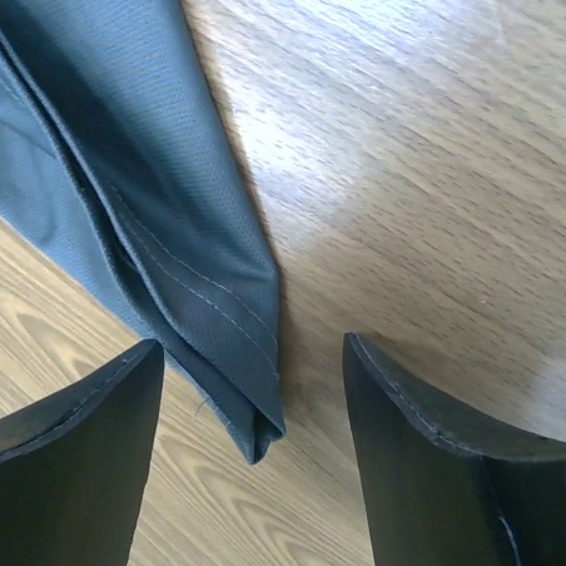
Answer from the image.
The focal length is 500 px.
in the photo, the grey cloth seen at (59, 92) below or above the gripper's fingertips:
Above.
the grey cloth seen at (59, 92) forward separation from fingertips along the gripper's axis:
2.4 inches.
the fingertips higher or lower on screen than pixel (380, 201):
Lower.
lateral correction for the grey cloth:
Left: 2.3 inches.
